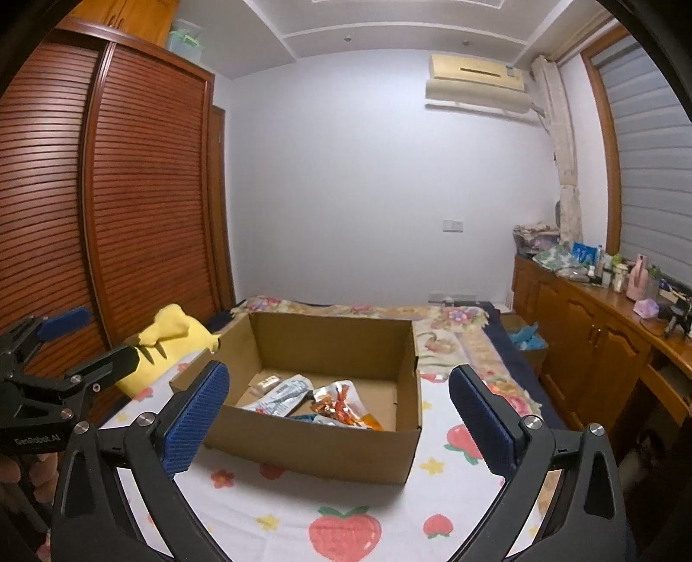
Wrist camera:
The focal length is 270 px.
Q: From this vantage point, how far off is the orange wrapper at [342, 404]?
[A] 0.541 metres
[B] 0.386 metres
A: B
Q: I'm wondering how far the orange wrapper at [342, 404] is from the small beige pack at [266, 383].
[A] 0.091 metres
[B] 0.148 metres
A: B
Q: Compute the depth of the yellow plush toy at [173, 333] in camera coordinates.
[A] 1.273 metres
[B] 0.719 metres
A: B
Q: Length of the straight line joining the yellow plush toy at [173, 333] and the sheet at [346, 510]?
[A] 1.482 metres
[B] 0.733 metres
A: B
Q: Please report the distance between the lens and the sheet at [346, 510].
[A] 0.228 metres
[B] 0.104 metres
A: A
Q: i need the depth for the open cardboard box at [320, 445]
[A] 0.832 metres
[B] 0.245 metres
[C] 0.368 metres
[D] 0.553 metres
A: B
